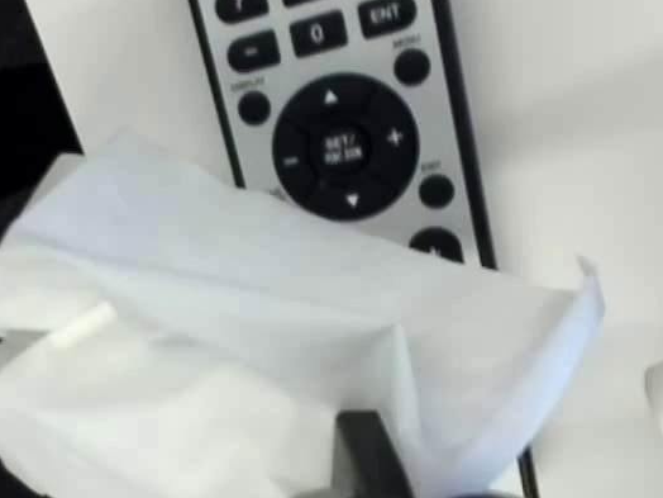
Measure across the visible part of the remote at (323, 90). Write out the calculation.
Physical size ≈ 5.0 cm
Endpoints: (217, 109), (458, 66)
Size in pixels = √((458 - 217)² + (109 - 66)²) = 245 px
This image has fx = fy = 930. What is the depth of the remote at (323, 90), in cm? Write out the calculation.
Distance = focal length · physical size / size in pixels = 930 · 5.0 / 245 = 19.0 cm
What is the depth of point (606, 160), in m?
0.20
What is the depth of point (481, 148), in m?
0.21
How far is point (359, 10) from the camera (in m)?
0.19
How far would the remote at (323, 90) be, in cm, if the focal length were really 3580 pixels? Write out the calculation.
Distance = focal length · physical size / size in pixels = 3580 · 5.0 / 245 = 73.1 cm
